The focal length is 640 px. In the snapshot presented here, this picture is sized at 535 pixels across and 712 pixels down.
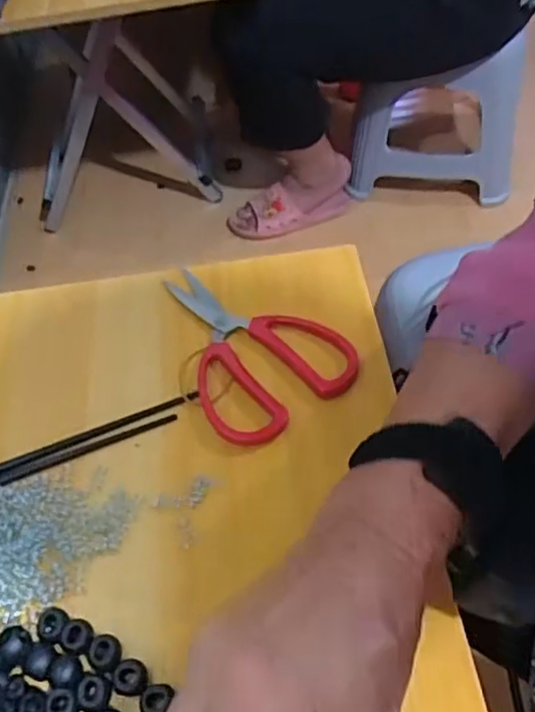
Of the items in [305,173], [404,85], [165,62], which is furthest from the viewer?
[165,62]

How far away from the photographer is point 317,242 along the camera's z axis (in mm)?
1289

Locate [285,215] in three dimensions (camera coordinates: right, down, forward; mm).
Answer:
(31, -275, 1242)

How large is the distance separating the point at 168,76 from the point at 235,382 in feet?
3.868

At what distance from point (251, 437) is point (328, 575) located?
15.1cm

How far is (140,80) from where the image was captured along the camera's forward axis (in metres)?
1.373

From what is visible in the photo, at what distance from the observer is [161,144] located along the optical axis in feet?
4.041

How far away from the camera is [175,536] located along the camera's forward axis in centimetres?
37.5

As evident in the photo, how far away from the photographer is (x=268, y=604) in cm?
24.9

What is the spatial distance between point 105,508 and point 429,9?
3.052 ft

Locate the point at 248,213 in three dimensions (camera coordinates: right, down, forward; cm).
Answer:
(-4.0, -29.0, 128.8)

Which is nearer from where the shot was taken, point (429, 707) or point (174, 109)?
point (429, 707)

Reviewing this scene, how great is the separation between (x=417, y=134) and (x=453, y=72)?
0.439m

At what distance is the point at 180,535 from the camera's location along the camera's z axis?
14.75 inches

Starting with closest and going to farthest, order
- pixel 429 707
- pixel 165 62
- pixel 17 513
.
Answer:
1. pixel 429 707
2. pixel 17 513
3. pixel 165 62

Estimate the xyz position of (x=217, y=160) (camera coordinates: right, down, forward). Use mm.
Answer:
(-115, -442, 1424)

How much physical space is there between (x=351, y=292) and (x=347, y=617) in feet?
0.923

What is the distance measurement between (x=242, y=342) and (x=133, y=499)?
133 mm

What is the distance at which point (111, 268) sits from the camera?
4.361ft

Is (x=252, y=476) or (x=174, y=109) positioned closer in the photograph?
(x=252, y=476)

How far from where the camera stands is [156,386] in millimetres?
443

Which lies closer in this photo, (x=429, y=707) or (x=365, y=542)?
(x=365, y=542)

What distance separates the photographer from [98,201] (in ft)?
4.362
